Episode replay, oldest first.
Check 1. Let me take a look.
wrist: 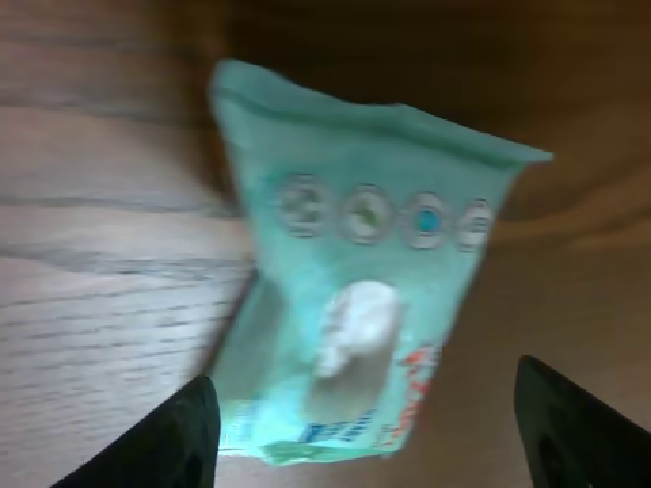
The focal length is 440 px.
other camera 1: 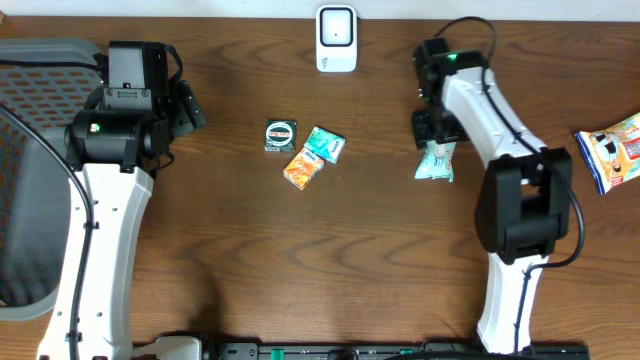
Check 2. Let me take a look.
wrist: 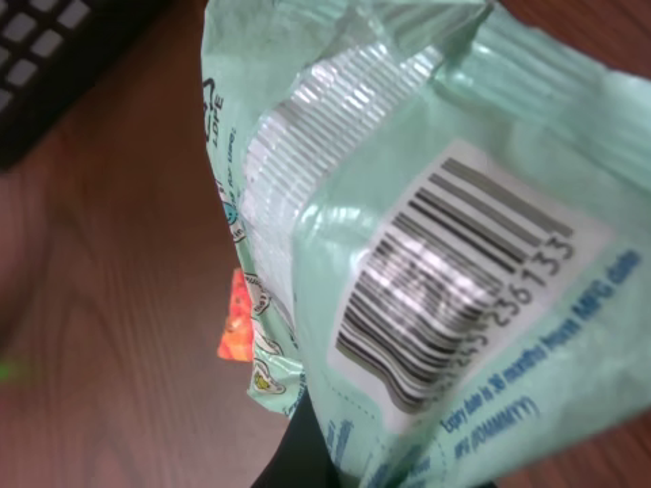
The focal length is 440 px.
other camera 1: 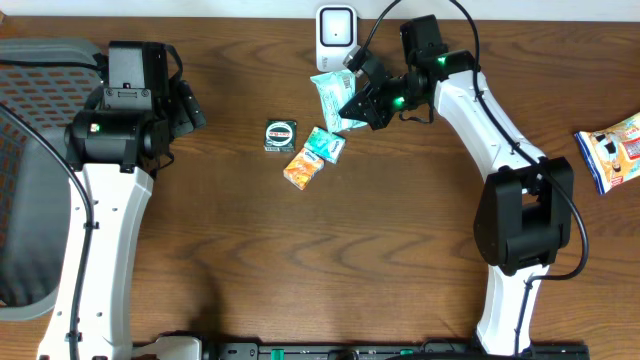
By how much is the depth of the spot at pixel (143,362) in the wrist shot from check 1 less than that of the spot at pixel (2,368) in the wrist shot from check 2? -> 24.9 cm
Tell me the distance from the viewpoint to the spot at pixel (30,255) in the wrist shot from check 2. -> 41.9 cm
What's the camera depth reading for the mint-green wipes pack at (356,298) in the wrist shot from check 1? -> 10.5 cm
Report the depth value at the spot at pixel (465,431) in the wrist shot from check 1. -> 19.8 cm
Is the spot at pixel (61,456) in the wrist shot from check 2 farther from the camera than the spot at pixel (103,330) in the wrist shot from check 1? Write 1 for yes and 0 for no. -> 1
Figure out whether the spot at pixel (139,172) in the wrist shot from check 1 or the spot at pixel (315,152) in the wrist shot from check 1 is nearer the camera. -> The spot at pixel (315,152) in the wrist shot from check 1
